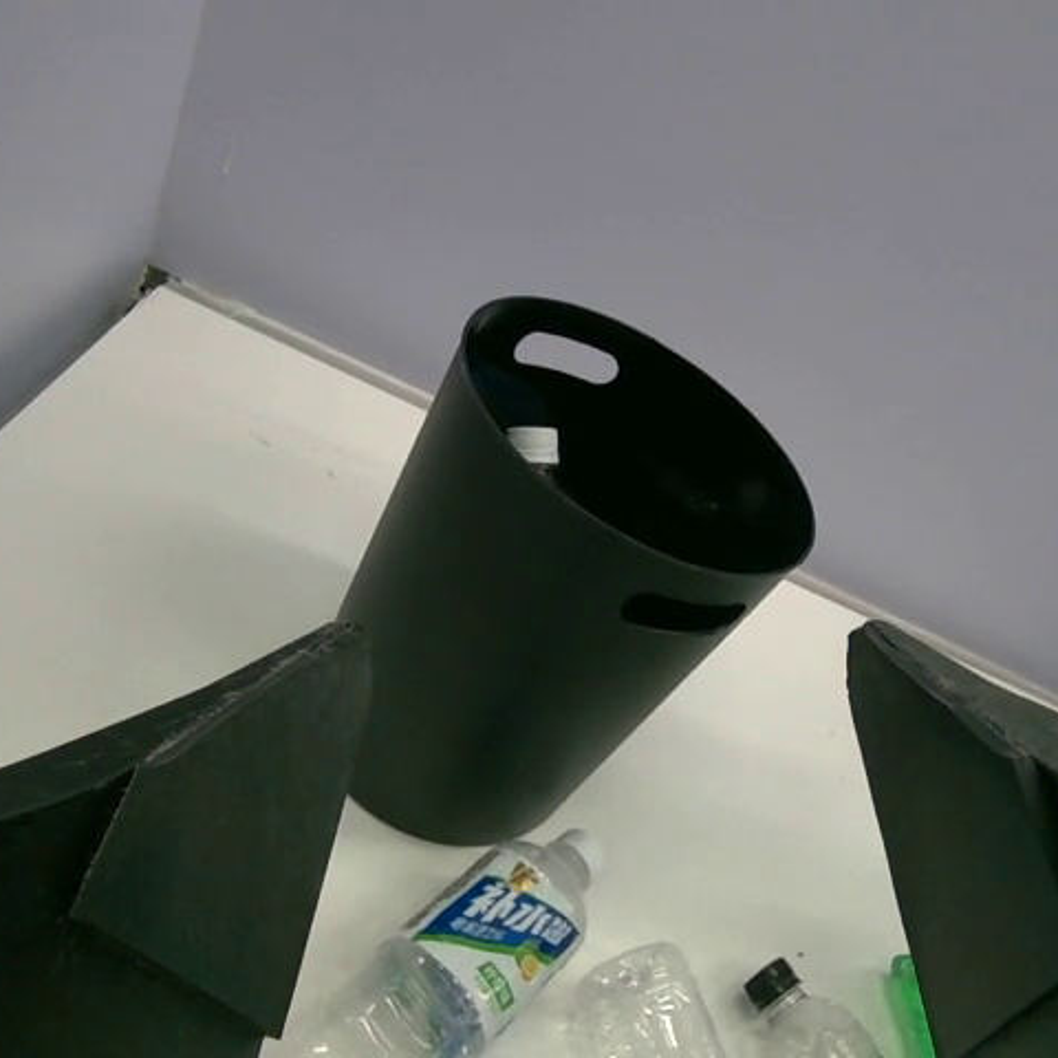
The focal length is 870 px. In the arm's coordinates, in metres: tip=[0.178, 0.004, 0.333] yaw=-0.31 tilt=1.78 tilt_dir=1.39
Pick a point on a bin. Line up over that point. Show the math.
Bin: at (505, 596)
Going straight down, the gripper lands: below the image
Gap right in the image ~ 0.022 m
Gap up in the image ~ 0.169 m
Image right, in the arm's axes = (cos(yaw), sin(yaw)) = (cos(-0.31), sin(-0.31)) = (0.952, -0.305)
Image up, in the arm's axes = (-sin(yaw), cos(yaw)) = (0.305, 0.952)
Move = gap right * image right + gap up * image up = 0.022 * (0.952, -0.305) + 0.169 * (0.305, 0.952) = (0.072, 0.154) m
Target = tip + move = (0.178, 0.004) + (0.072, 0.154) = (0.250, 0.158) m
Distance to move = sqrt(0.072**2 + 0.154**2) = 0.170 m
Lined up before the move (within 0.02 m)? 0.170 >= 0.02, so no
